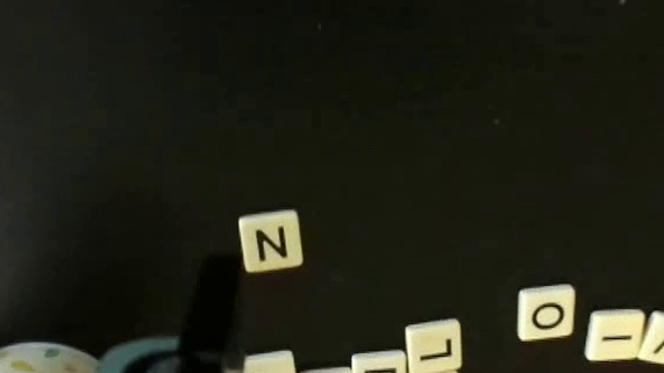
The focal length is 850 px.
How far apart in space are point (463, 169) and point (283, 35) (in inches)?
2.87

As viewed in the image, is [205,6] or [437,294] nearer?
[205,6]

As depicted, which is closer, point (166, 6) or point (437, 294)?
point (166, 6)

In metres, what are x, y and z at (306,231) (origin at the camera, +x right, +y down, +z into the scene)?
(-0.008, 0.015, 0.278)

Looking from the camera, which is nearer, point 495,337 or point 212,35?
point 212,35

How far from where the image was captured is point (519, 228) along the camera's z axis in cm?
28.7

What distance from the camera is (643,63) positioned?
270 millimetres

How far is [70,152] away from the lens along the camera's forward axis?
10.19 inches

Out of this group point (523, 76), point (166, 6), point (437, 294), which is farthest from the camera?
point (437, 294)

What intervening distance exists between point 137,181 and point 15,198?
0.124ft

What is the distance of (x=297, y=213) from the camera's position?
0.903 feet

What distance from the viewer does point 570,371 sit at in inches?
12.28

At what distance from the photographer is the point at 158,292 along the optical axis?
28.0 centimetres

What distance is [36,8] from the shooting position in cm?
24.2

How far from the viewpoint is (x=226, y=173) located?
267 millimetres

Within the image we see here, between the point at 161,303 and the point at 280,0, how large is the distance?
4.23 inches

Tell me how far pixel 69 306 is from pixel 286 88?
0.101 meters

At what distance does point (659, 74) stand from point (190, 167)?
0.497 feet

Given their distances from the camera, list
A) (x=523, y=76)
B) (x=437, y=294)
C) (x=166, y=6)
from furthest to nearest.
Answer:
(x=437, y=294) > (x=523, y=76) > (x=166, y=6)

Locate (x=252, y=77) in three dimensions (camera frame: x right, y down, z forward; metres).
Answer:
(-0.024, -0.033, 0.257)

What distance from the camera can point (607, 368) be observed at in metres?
0.314

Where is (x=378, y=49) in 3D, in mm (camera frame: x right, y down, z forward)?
(14, -42, 258)

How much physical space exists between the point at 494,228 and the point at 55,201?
0.467ft
